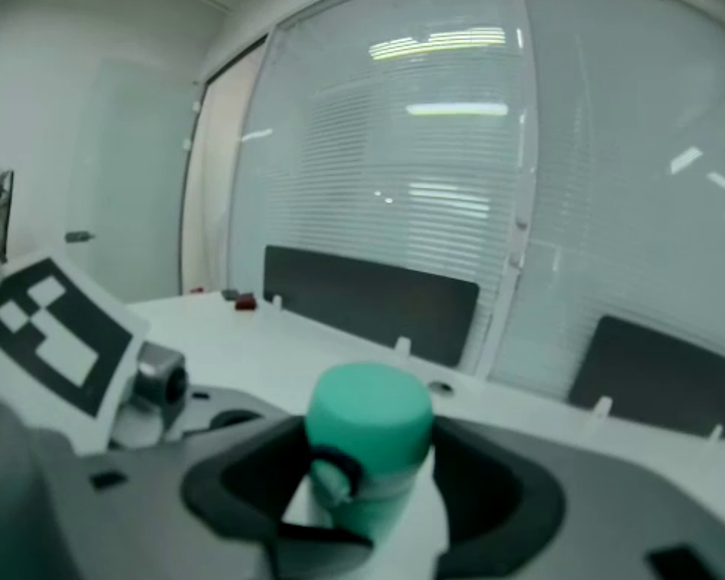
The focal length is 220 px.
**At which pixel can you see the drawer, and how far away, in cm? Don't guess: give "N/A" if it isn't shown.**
N/A

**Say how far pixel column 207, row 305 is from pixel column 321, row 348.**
56.6 cm

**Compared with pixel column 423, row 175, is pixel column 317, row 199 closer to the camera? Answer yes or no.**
no

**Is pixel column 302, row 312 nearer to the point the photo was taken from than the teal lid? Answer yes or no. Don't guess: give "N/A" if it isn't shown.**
no

